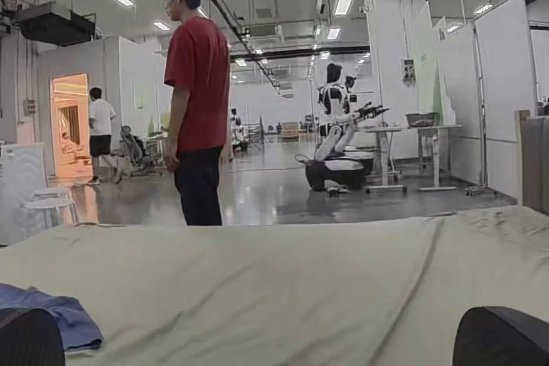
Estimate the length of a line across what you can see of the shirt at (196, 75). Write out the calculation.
Real size ≈ 66.8 cm
Endpoints: (195, 15), (198, 149)
Size in pixels = √((198 − 195)² + (149 − 15)²) = 134 px
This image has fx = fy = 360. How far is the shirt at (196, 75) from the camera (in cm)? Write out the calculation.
Depth = focal length × real size / size in pixels = 360 × 66.8 / 134 = 179.5 cm
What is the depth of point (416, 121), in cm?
378.1
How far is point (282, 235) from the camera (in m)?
1.172
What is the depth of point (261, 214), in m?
3.589
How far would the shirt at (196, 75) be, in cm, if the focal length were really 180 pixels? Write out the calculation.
Depth = focal length × real size / size in pixels = 180 × 66.8 / 134 = 89.7 cm
